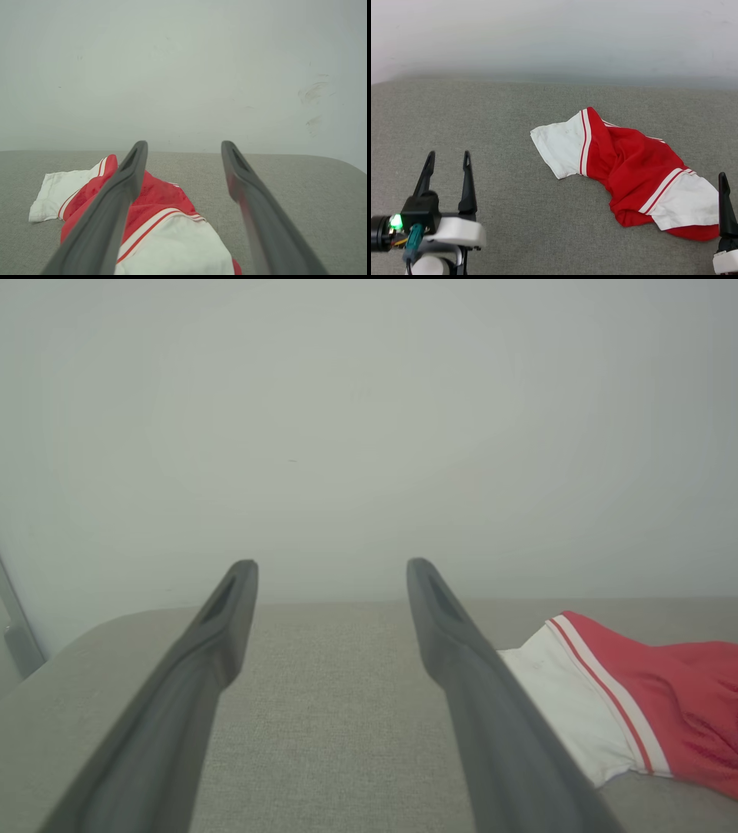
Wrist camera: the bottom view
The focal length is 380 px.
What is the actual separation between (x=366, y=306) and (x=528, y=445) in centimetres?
31.6

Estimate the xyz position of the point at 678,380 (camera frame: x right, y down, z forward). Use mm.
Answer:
(451, -255, 547)

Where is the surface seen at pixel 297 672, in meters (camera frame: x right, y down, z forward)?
(-0.070, 0.113, 0.361)

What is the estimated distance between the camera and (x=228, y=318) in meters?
0.522

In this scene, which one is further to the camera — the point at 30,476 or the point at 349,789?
the point at 30,476

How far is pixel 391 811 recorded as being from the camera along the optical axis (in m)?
0.238

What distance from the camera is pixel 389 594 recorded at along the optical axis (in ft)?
2.271

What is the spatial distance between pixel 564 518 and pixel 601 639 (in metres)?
0.334

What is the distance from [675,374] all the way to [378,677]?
0.608 meters

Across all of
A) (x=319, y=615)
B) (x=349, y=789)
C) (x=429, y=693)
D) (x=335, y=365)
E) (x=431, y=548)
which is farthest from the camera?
(x=431, y=548)

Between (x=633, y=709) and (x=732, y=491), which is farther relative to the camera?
(x=732, y=491)

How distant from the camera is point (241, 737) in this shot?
293mm

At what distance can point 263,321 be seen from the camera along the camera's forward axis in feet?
1.714

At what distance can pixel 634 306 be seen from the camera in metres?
0.510

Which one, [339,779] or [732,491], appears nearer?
[339,779]

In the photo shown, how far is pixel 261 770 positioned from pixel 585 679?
270 millimetres

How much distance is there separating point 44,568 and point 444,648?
90.2cm

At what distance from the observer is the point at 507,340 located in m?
0.530

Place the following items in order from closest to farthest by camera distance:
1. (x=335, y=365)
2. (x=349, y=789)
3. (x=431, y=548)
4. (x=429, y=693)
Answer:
(x=349, y=789)
(x=429, y=693)
(x=335, y=365)
(x=431, y=548)

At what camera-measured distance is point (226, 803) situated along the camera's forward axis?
0.244 meters

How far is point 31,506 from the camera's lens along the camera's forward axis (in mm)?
641

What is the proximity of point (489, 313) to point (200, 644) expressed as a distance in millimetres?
603

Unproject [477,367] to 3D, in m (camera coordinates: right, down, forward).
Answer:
(0.157, -0.274, 0.544)
